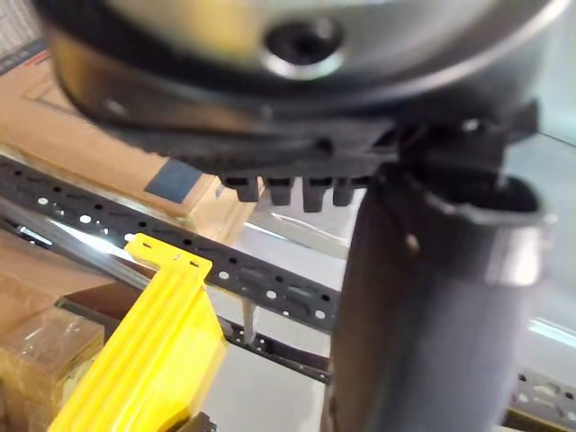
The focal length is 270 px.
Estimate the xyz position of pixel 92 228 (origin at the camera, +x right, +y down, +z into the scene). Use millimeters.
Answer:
(-241, -3, 312)

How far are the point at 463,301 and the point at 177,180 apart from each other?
0.498m

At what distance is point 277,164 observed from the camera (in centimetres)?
6.5

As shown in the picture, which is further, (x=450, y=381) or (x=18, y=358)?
(x=18, y=358)

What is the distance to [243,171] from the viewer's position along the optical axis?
71 mm

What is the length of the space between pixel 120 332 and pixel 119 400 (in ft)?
0.192

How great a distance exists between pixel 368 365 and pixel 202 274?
274mm

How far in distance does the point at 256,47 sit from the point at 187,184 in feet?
1.541

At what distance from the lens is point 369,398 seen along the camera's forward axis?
0.063 m

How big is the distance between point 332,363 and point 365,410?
0.053ft

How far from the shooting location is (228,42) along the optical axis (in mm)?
42

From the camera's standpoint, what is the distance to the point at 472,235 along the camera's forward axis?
0.045 metres

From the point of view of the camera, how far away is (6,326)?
0.360 meters

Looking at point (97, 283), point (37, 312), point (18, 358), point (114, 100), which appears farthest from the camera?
point (97, 283)

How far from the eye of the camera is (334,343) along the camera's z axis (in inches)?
3.09

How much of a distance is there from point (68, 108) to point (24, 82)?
14.0 centimetres

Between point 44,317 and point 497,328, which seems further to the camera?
point 44,317

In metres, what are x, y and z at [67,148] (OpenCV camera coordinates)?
(-0.408, -0.143, 0.467)

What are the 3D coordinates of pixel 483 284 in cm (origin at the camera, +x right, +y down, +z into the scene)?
(3.1, 0.9, 4.5)

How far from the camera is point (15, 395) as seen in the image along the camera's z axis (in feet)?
1.041

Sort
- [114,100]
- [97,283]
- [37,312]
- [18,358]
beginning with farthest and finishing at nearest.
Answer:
1. [97,283]
2. [37,312]
3. [18,358]
4. [114,100]

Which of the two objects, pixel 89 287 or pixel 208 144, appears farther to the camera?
pixel 89 287

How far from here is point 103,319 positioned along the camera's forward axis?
411 mm
